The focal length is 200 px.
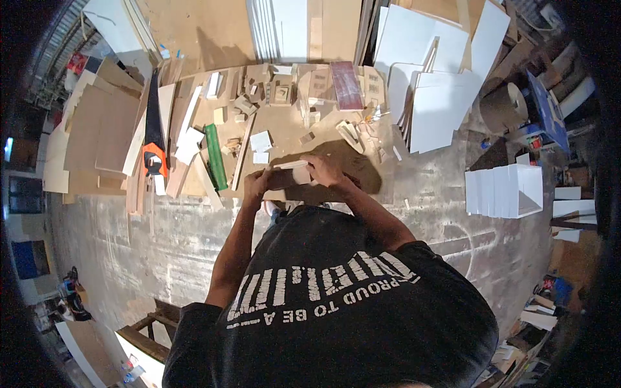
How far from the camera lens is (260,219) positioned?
4.977ft

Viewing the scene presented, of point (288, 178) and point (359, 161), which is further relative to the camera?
point (359, 161)

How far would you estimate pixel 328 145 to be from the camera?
25.83 inches

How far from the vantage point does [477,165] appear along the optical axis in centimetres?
141.9

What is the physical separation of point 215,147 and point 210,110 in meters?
0.160

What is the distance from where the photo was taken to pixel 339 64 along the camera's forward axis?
2.105ft

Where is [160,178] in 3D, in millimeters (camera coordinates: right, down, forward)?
(-573, -38, 621)

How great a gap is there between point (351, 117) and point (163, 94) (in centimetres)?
76.4

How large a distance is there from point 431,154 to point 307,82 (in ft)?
4.450

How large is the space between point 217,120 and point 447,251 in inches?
79.85

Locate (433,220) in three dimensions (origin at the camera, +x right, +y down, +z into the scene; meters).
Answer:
(1.063, 0.272, 1.432)

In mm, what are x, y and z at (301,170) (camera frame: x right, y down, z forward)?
(-19, -57, 616)

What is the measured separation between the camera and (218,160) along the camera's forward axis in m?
0.654

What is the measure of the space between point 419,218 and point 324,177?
4.181 ft

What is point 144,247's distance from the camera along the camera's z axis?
4.931ft

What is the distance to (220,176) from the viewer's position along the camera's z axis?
65.0cm

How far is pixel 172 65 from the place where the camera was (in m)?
0.648

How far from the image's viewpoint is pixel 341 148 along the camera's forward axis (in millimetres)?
667

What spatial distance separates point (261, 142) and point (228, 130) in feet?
0.469
